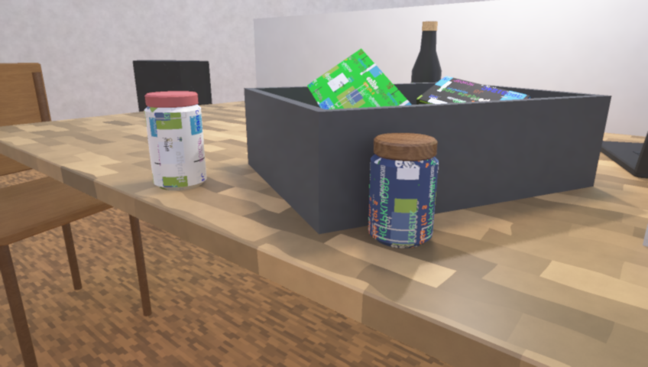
Q1. need distance the jar seen at (175, 140) to the point at (445, 190)
A rough figure will do.
A1. 330 mm

Q2. need distance the point at (517, 180) to the point at (421, 105)
A rough figure will do.
A2. 173 mm

Q3. need distance the point at (519, 30) to the point at (374, 218)
A rough figure will do.
A3. 862 mm

Q4. need distance the point at (314, 90) to the point at (310, 43)
A rough figure will do.
A4. 930 mm

Q5. I'm trying to figure out how much farther back the jar seen at (175, 140) is than the point at (421, 105). Any idea? A rough figure will do.
A5. 99 mm

Q6. I want the one farther from the camera, the point at (314, 90) or the point at (445, 190).
A6. the point at (314, 90)

Q7. Okay, the point at (310, 43) versus the point at (374, 218): which one's closer to the camera?
A7. the point at (374, 218)

Q8. depth check: the point at (517, 180) beyond the point at (519, 30)?
A8. nope

